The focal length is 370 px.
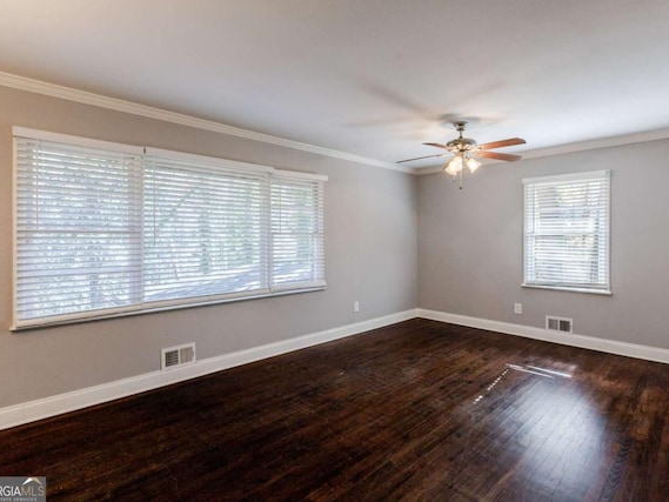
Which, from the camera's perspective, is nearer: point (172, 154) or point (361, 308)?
point (172, 154)

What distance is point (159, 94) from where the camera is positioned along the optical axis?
305 centimetres

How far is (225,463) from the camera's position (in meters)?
2.28

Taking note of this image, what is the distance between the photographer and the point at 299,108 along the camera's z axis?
332 cm

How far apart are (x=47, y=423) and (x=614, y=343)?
565 centimetres

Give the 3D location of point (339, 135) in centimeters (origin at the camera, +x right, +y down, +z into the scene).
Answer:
(6, -131, 416)

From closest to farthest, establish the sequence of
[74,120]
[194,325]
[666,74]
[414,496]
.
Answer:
[414,496] < [666,74] < [74,120] < [194,325]

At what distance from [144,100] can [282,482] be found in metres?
3.12

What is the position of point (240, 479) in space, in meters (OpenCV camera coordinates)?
(-0.54, 1.32, 2.13)

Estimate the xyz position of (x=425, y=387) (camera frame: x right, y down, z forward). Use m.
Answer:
(0.84, 1.27, 3.37)

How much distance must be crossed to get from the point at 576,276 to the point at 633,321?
0.75 m

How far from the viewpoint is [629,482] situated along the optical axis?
202 cm

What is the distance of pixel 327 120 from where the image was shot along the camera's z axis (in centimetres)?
363

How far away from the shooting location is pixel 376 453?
2.35 metres

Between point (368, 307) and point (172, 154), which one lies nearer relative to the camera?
point (172, 154)

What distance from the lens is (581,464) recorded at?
219 cm

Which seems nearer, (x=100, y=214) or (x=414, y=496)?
(x=414, y=496)

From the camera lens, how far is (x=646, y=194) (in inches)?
157

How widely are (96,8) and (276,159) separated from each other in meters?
2.46

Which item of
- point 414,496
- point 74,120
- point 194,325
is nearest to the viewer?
point 414,496

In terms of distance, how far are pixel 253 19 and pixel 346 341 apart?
3.81 meters

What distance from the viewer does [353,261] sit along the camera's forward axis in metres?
5.18

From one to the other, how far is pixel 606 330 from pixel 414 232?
2955 millimetres
